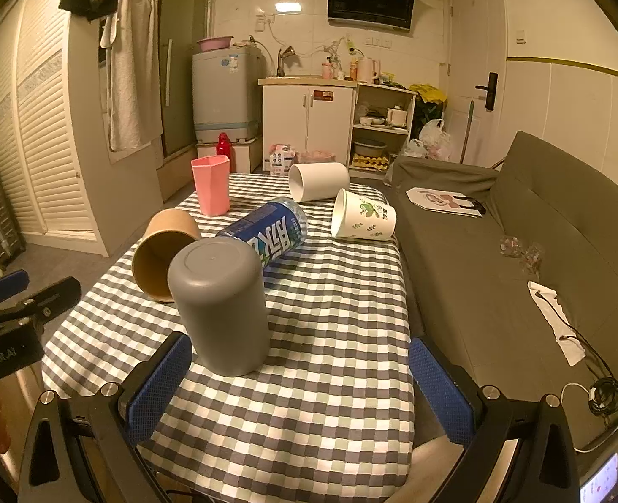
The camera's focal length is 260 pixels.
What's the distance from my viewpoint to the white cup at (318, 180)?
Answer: 45.2 centimetres
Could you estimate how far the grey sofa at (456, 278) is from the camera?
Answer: 63.4 centimetres
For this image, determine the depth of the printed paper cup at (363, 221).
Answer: 34.7 centimetres
